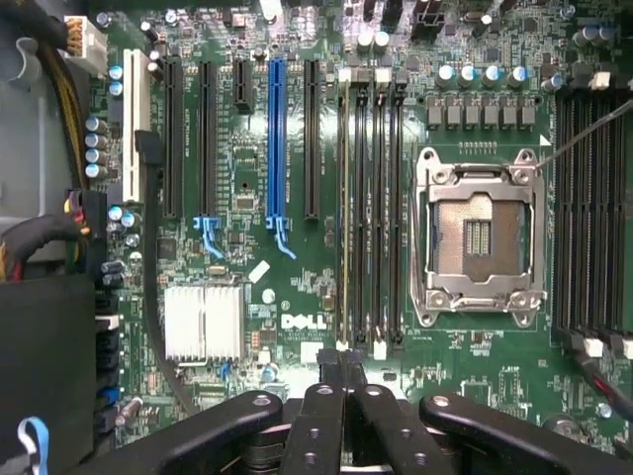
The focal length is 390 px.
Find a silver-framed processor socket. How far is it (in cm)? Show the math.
Location: (477, 237)
Edges: (477, 163), (477, 312)
Size in pixels = 312 - 163 = 149 px
Actual size: about 8.4 cm
Distance from the camera = focal length * actual size / size in pixels = 390 * 8.4 / 149 = 22.0 cm
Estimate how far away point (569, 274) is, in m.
0.22
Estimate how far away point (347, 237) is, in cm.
22.6
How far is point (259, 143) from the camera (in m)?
0.23
